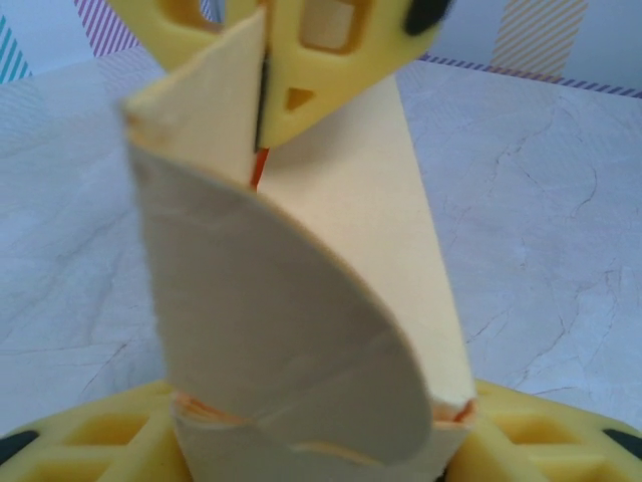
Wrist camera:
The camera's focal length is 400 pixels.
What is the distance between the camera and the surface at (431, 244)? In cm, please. It's roughly 7 cm from the lens.
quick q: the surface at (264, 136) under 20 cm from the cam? yes
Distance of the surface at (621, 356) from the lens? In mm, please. Depth: 173 mm.
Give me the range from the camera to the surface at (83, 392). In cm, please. Close to 16 cm.
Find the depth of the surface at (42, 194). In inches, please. I'd estimate 11 in.
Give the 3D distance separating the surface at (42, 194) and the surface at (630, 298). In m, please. Estimated: 0.37 m.
